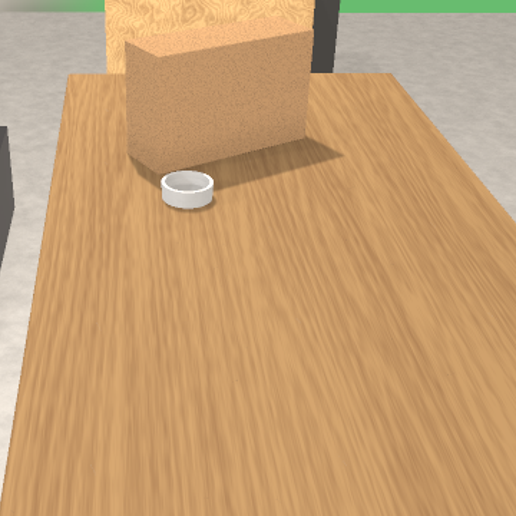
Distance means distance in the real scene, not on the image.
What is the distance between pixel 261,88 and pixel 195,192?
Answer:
around 206 millimetres
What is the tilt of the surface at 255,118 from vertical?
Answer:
around 0°
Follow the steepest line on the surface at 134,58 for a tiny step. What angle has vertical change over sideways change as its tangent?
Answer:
around 90°
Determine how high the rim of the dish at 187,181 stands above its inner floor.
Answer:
around 16 millimetres
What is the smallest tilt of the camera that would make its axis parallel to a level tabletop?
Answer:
around 30°
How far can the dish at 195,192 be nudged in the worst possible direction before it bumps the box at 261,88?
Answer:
around 40 millimetres
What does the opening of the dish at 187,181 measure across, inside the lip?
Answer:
around 54 millimetres
